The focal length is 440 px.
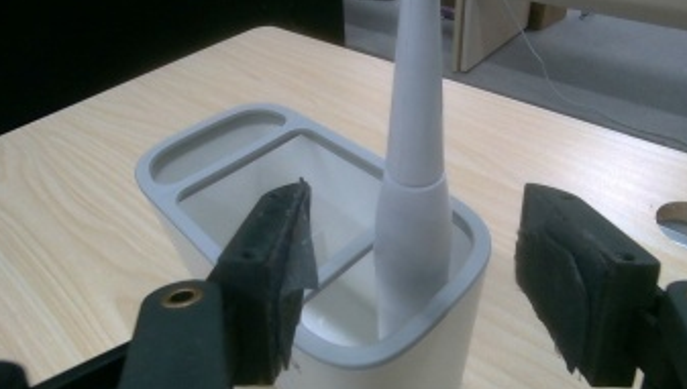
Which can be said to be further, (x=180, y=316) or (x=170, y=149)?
(x=170, y=149)

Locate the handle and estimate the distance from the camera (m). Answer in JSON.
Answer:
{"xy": [416, 145], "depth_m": 0.107}

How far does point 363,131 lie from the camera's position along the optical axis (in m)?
0.40

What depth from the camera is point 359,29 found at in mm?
1937

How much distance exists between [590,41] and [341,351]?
6.983ft

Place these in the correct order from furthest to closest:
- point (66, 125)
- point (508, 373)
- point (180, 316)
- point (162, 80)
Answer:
point (162, 80) → point (66, 125) → point (508, 373) → point (180, 316)

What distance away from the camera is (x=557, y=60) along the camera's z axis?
1729mm

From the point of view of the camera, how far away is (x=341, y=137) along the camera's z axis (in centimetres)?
19.9

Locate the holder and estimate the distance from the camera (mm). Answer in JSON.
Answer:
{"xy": [196, 145], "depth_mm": 215}

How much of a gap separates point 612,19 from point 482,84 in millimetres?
914

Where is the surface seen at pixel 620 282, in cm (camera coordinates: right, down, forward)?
(4.3, 1.4, 6.6)

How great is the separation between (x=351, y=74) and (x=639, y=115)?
137.7 cm

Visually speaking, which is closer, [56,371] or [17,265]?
[56,371]

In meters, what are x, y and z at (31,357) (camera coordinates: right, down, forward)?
(-0.173, 0.091, 0.260)

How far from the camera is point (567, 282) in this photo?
3.01 inches

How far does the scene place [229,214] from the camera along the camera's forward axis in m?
0.22

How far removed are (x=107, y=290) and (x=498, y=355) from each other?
24.0 centimetres

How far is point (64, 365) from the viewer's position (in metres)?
0.26

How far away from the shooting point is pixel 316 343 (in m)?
0.12
